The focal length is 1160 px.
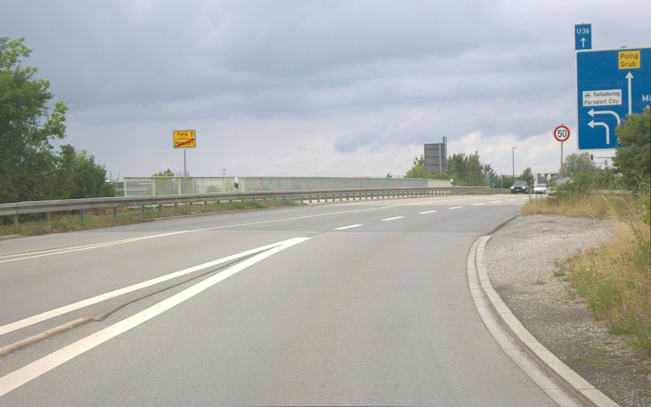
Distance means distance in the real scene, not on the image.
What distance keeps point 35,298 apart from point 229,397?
770cm

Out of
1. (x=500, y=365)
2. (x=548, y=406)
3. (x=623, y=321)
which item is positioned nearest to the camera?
(x=548, y=406)

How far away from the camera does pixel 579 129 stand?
41047 mm

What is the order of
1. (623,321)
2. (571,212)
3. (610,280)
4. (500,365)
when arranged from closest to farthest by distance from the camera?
(500,365)
(623,321)
(610,280)
(571,212)

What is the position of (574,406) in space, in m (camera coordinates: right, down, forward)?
(1.73, 1.42, 8.01)

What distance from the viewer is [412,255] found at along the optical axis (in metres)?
22.3

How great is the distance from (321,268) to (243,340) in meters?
8.30

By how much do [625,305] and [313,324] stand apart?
3.34 meters

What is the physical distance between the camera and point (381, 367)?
978 centimetres

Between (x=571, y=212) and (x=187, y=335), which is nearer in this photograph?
(x=187, y=335)

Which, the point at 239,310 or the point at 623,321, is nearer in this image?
the point at 623,321

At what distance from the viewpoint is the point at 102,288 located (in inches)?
654

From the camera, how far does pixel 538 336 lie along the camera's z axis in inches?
443

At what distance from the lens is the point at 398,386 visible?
8.87m

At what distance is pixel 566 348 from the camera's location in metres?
10.4

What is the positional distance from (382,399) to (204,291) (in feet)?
26.0

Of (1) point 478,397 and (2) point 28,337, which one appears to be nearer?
(1) point 478,397

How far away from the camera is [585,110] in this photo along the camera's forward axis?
1601 inches

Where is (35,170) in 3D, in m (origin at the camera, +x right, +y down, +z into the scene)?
(-9.57, -0.95, 38.60)

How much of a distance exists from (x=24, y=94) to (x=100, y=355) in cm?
2742

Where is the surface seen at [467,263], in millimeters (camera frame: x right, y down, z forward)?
(2572, 1140, 20727)

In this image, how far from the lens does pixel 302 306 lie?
1440 cm

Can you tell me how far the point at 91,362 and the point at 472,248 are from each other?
15.0 m
